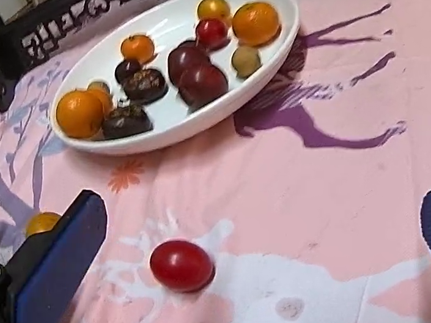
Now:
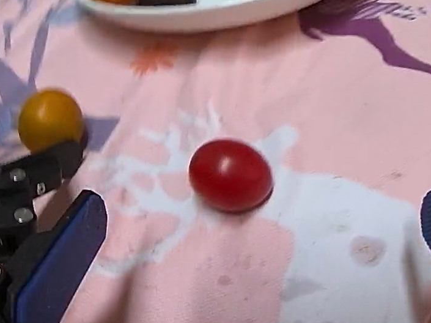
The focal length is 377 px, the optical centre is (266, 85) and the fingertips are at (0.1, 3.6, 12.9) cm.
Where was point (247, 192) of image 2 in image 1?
[192, 277]
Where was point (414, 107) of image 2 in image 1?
[329, 183]
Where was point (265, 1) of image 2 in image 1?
[201, 116]
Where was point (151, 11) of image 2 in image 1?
[113, 143]
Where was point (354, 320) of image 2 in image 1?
out of view
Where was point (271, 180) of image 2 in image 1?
[212, 265]
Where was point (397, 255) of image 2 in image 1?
[313, 309]
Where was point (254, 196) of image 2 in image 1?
[201, 278]
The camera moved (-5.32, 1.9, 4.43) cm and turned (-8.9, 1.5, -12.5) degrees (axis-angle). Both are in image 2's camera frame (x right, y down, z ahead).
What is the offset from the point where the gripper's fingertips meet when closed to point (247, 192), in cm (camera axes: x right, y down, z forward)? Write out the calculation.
Same point in image 1: (192, 277)
Lens distortion: too large to triangulate
Depth by eye ≈ 14.1 cm
Right of the camera = (x - centre x) × depth / focal length = (247 - 266) × 14.1 / 377 = -0.7 cm
Down from the camera = (y - centre y) × depth / focal length = (192 - 85) × 14.1 / 377 = 4.0 cm
Offset = (right, down, depth) - fingertips = (-0.7, 4.0, 14.1) - (0.1, 3.6, 12.9) = (-0.8, 0.4, 1.2) cm
Would closing now pinch that exact spot? maybe
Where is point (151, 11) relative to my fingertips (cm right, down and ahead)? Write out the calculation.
Same point in image 1: (113, 143)
Lens distortion: too large to triangulate
Depth by eye ≈ 19.9 cm
Right of the camera ≈ -6.3 cm
Down from the camera ≈ -4.1 cm
Offset = (right, down, depth) - fingertips = (-6.3, -4.1, 19.9) - (0.1, 3.6, 12.9) = (-6.4, -7.7, 7.0) cm
Would closing now pinch that exact spot? no
